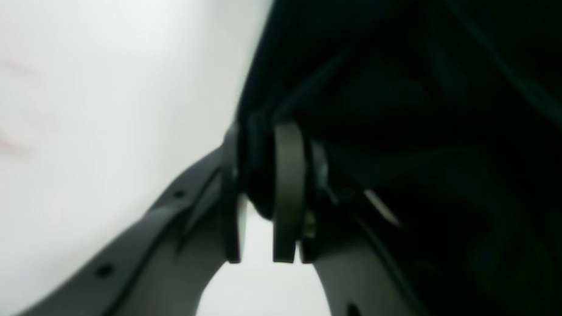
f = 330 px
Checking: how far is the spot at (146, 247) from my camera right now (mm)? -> Approx. 64 millimetres
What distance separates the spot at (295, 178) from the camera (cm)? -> Approx. 9.0 centimetres
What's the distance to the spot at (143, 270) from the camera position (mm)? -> Approx. 60 millimetres
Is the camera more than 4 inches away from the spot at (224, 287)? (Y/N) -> Y
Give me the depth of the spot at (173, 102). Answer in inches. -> Approx. 8.2 inches
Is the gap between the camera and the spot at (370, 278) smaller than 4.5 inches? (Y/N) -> Y
